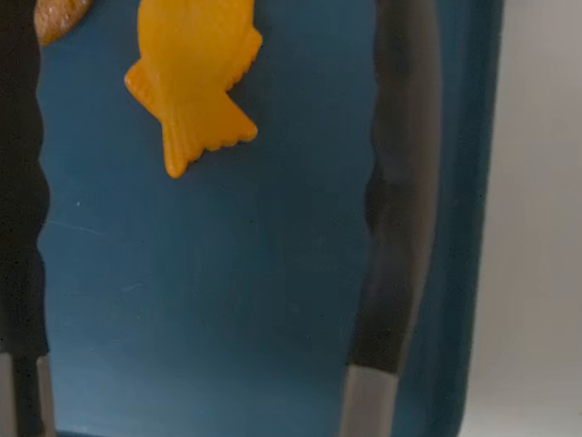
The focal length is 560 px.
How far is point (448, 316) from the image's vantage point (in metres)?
0.177

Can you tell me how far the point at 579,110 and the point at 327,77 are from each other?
76mm

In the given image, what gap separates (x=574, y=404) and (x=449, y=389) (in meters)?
0.039

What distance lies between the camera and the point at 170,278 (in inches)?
6.71

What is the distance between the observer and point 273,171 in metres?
0.179

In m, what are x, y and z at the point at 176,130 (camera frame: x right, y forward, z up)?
(-0.035, 0.167, 0.024)

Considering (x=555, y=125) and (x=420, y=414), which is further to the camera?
(x=555, y=125)

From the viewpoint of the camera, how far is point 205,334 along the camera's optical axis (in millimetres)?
169

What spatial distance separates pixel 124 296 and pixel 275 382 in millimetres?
53

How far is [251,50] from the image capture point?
176 mm

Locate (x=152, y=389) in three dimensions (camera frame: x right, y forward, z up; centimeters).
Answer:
(-4.3, 16.5, -4.9)

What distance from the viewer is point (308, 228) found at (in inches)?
6.99

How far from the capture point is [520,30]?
0.200m

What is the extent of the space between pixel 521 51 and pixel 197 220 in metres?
0.111

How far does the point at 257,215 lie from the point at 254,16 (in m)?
0.059

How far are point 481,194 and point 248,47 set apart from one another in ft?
0.258

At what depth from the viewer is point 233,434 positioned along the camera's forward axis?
0.166 m

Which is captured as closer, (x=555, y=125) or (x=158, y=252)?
(x=158, y=252)

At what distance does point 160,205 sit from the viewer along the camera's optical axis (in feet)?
0.569

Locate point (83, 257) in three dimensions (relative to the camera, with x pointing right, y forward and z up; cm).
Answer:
(-6.6, 16.8, -1.1)
